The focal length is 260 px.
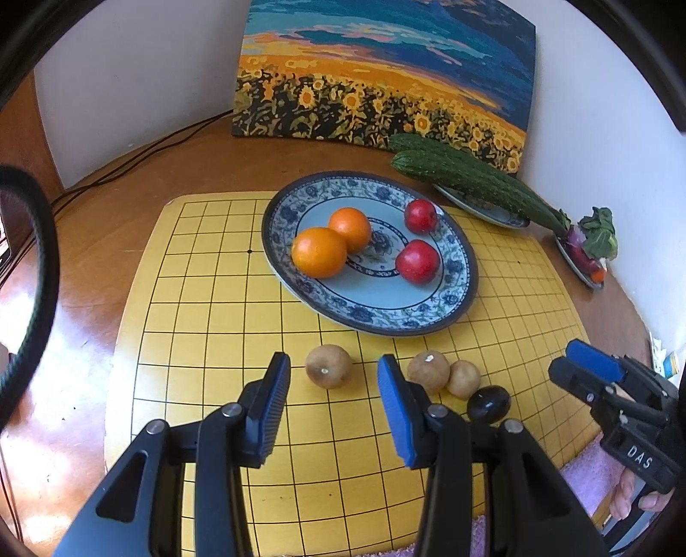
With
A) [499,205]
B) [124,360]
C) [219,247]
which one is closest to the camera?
[124,360]

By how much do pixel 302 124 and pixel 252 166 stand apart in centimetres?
11.1

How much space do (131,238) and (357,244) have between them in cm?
19.9

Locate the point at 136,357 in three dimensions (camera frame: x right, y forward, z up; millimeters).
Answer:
(-122, 126, -41)

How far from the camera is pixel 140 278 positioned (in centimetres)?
15.7

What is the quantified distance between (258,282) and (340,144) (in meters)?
0.266

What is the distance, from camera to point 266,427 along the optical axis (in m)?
0.070

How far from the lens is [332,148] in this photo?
32.0 centimetres

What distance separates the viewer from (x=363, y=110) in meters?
0.302

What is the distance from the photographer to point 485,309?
19.4 cm

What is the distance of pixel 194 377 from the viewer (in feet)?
0.423

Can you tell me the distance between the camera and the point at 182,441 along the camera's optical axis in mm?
63

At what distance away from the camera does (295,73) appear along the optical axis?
262 mm

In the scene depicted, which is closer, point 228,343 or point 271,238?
point 228,343

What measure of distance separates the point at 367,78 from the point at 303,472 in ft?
1.399

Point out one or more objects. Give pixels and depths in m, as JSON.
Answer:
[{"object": "yellow grid board", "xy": [214, 342], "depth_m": 0.143}, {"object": "blue-patterned plate", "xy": [432, 317], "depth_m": 0.164}]

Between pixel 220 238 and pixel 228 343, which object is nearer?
pixel 228 343

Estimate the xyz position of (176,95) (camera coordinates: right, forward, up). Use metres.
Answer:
(-0.241, 0.266, 0.304)
